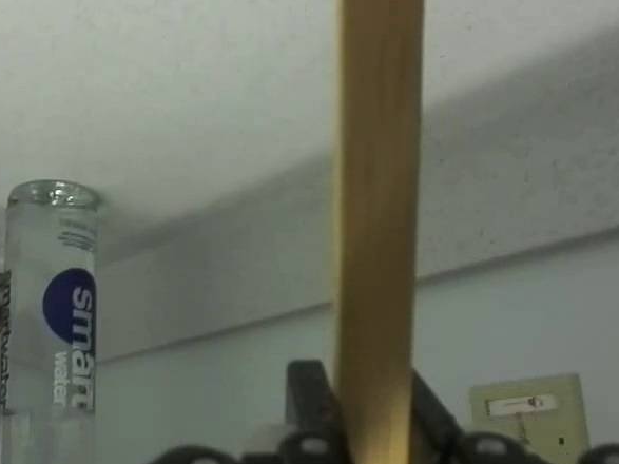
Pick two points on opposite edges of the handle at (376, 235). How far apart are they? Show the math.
Actual size ~ 1.5 cm
Edge pixels: (335, 235), (416, 236)
Size in the image = sqrt((416 - 335)**2 + (236 - 235)**2) = 81 px
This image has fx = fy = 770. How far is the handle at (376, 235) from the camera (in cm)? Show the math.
Depth = focal length * actual size / size in the image = 770 * 1.5 / 81 = 14.3 cm
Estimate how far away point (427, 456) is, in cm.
13.5
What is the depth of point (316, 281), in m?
0.598
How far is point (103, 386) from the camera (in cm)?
79.0
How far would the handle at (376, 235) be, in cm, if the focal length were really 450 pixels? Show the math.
Depth = focal length * actual size / size in the image = 450 * 1.5 / 81 = 8.3 cm
